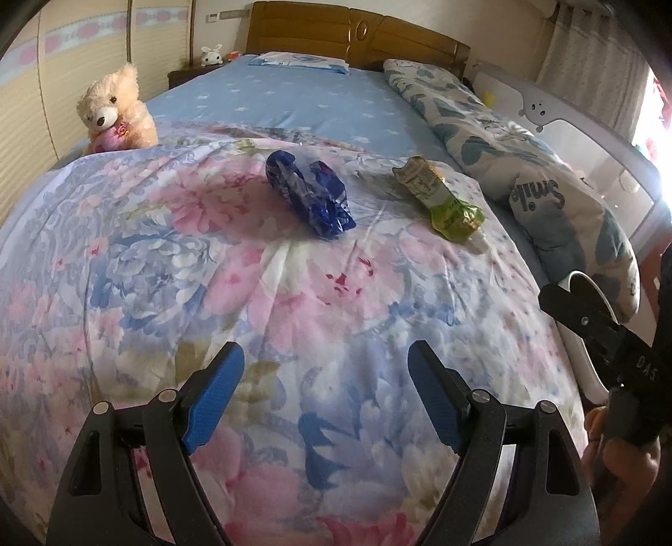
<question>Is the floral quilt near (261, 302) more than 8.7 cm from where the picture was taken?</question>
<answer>Yes.</answer>
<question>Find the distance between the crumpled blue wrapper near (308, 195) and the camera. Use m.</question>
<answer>Approximately 0.207 m.</answer>
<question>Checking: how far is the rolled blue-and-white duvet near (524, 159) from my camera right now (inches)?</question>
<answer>Approximately 15.6 in.</answer>
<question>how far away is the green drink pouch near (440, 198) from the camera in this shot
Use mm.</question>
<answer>Approximately 264 mm.</answer>
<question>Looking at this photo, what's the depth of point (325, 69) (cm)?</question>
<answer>Approximately 127.6 cm.</answer>
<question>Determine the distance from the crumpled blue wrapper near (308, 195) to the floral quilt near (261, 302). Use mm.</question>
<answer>Approximately 95 mm.</answer>
